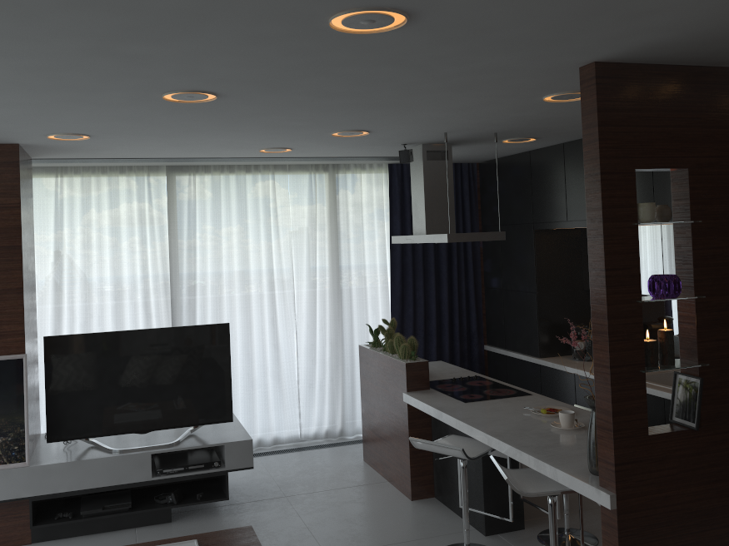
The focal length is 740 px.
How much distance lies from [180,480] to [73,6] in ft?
12.0

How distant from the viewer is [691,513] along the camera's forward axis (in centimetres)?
325

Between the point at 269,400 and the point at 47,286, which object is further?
the point at 269,400

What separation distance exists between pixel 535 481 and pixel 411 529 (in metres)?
1.36

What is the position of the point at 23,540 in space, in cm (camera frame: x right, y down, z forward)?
(-216, 169, 473)

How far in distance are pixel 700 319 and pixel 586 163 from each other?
33.1 inches

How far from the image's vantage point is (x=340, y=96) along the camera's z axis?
354cm

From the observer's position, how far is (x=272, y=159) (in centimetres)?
610

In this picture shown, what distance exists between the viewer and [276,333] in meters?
6.67

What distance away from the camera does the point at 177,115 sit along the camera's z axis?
3.86 metres

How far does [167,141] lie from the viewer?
4.84 meters

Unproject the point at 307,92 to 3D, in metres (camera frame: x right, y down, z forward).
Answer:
(-0.27, -0.85, 3.42)

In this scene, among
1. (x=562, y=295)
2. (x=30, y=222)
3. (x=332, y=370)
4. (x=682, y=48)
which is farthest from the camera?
(x=332, y=370)

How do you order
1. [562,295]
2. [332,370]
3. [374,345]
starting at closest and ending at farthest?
1. [374,345]
2. [562,295]
3. [332,370]

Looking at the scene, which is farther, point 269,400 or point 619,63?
point 269,400

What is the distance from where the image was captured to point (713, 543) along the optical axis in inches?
130

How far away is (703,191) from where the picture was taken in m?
3.23

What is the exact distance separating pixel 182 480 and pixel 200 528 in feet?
1.06

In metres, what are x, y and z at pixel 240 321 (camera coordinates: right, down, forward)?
(-1.12, 0.44, 6.64)

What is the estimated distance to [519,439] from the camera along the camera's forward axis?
3.98m

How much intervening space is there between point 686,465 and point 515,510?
1663 millimetres

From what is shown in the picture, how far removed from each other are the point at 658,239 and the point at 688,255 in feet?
8.25

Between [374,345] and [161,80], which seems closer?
[161,80]
